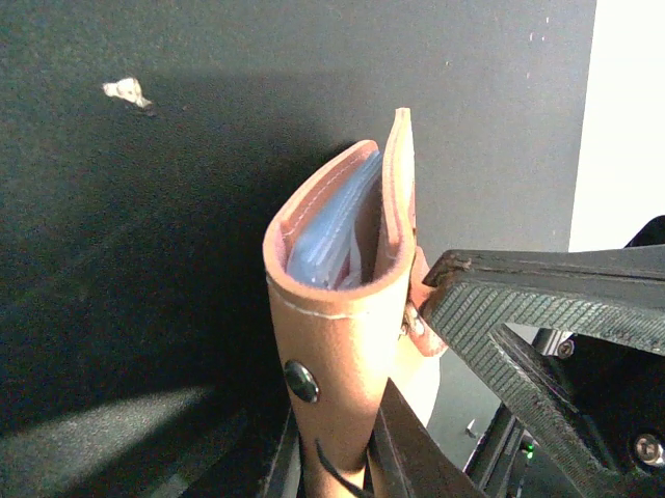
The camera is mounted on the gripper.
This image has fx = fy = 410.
(1) Which of the two, the surface at (587, 381) or the surface at (192, 388), is further from the camera?
A: the surface at (587, 381) B: the surface at (192, 388)
Solution: A: the surface at (587, 381)
(2) Which one is more in the foreground, the surface at (100, 111) or the surface at (321, 29)?
A: the surface at (100, 111) B: the surface at (321, 29)
Solution: A: the surface at (100, 111)
(3) What's the camera depth reading for the surface at (566, 326)?
A: 144 mm B: 87 mm
Solution: B: 87 mm
